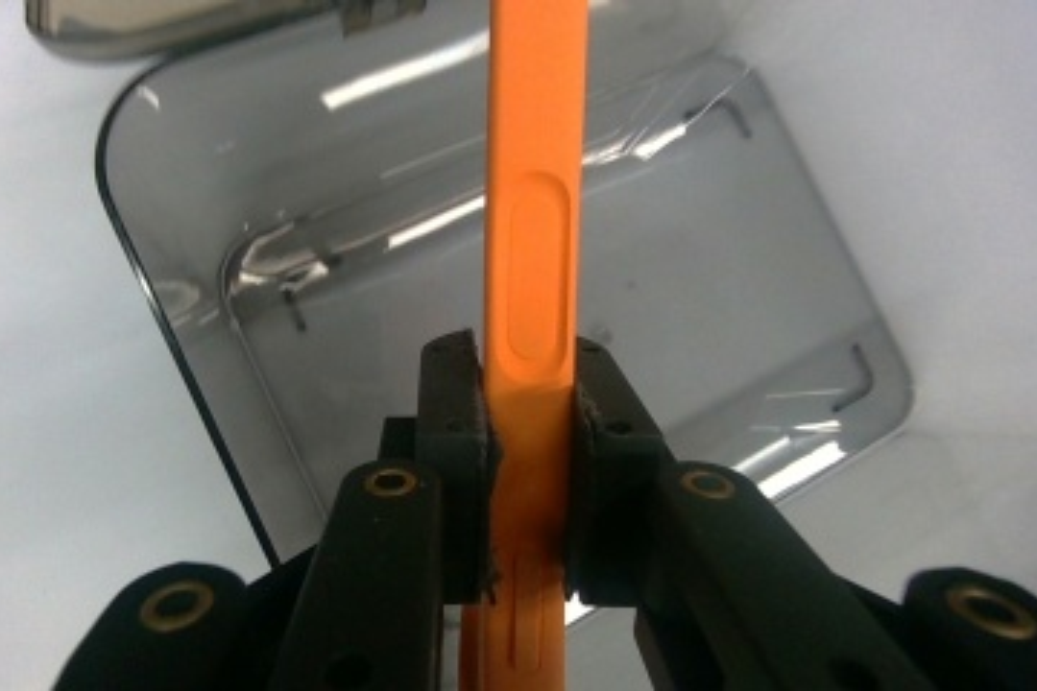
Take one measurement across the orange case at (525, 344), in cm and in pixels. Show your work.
Real size ≈ 1.3 cm
Edge pixels: (484, 343), (573, 347)
Size in pixels = √((573 - 484)² + (347 - 343)²) = 89 px
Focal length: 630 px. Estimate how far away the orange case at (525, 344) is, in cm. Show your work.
Distance from the camera = focal length · real size / size in pixels = 630 · 1.3 / 89 = 9.2 cm
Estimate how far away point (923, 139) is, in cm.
26.1
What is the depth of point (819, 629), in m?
0.052
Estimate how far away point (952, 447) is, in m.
0.245
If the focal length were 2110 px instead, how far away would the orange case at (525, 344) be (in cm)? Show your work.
Distance from the camera = focal length · real size / size in pixels = 2110 · 1.3 / 89 = 30.8 cm
